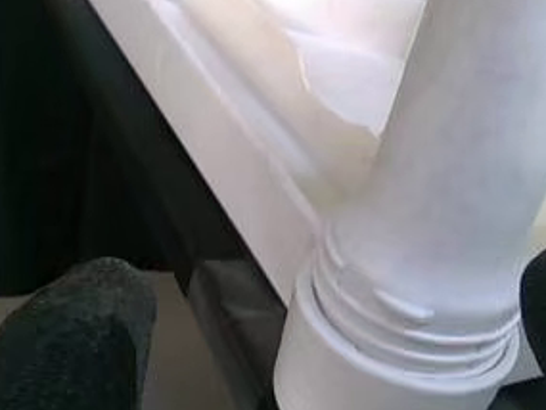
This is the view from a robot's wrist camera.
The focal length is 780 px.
How far is the surface at [485, 330] from where the picture was taken?
17.1 centimeters

Distance of the surface at [318, 156] from the lens?
25.1 centimeters

Next: depth of the surface at [240, 25] minus depth of the surface at [437, 244].
16.0 centimeters

Estimate how far the surface at [43, 405] lies from the surface at [437, 244] in the physical scene.
11.0 centimeters

